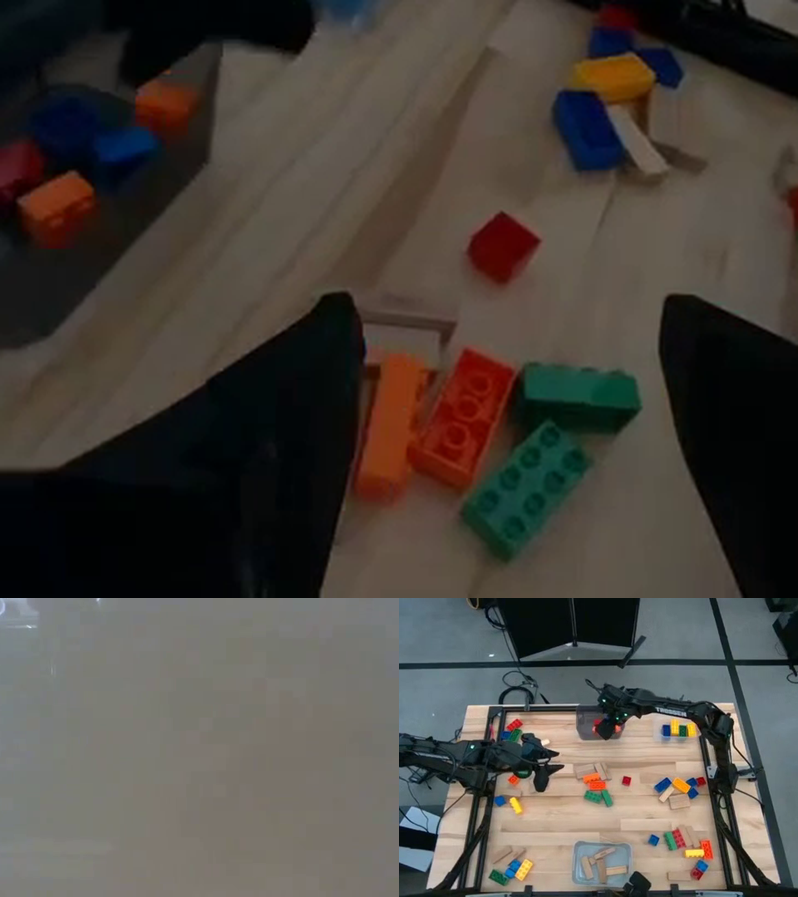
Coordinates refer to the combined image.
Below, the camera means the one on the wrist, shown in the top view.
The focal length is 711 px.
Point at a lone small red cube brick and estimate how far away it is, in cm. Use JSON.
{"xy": [504, 241], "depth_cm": 43.2}
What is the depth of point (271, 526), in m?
0.07
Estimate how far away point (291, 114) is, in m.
0.50
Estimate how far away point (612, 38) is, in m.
0.60
